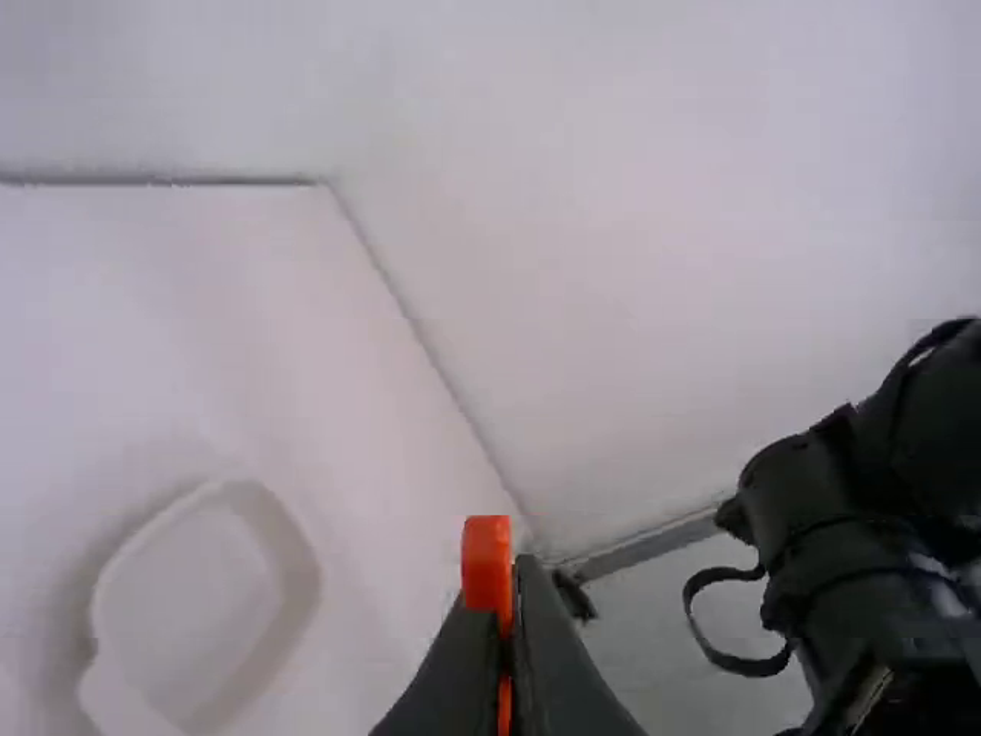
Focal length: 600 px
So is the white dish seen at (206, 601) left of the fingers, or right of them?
left
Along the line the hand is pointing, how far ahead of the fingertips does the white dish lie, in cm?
25.3
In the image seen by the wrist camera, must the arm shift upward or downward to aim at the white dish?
down
